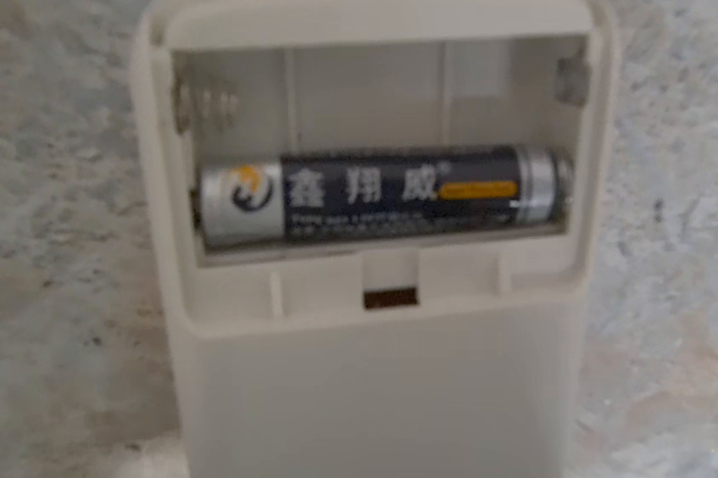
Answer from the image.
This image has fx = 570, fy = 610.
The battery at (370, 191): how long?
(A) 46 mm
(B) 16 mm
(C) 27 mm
(A) 46 mm
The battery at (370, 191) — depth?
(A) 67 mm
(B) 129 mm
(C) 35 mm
(A) 67 mm
